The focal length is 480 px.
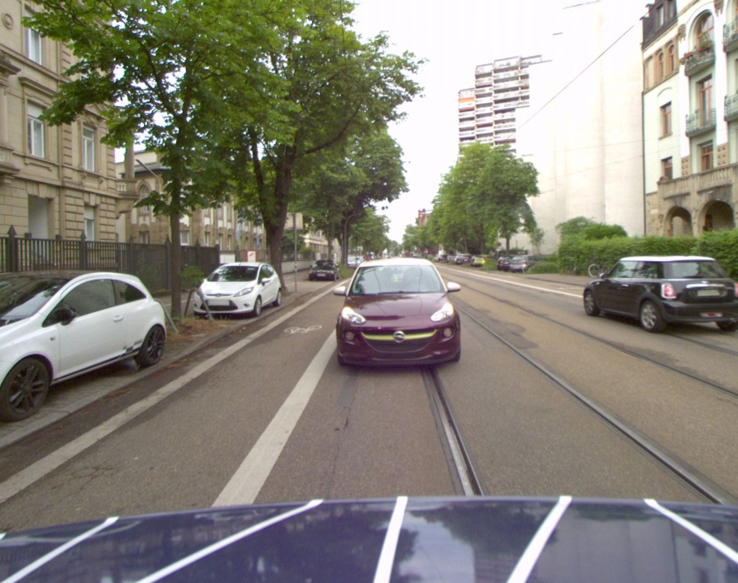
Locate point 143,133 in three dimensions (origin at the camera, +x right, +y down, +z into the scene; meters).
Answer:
(-4.32, -3.09, 9.53)

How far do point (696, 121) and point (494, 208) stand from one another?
21260 mm

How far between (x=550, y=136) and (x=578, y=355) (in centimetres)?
5785

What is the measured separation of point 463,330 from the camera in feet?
32.8

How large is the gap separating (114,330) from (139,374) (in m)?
1.03

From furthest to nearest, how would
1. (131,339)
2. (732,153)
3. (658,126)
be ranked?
(658,126), (732,153), (131,339)

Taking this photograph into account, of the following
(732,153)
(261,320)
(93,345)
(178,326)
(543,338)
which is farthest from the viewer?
(732,153)

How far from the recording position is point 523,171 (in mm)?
47971

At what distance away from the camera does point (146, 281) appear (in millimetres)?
17751

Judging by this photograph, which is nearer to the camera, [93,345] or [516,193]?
[93,345]

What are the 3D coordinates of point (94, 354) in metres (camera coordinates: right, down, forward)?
(-3.34, 0.75, 6.32)

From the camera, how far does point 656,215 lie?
30102 mm

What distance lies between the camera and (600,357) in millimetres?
7128

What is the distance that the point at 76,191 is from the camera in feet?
75.1

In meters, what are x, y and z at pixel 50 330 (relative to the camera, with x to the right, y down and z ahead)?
(-3.49, 0.40, 5.69)

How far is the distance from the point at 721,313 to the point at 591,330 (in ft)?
8.68

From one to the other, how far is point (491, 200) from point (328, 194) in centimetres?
1746

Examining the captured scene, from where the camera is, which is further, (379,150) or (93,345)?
(379,150)

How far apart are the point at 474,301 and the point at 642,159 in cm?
2964

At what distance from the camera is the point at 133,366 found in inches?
291

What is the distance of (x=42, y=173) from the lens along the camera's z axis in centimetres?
2097

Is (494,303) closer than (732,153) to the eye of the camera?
Yes

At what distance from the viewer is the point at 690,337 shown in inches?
292
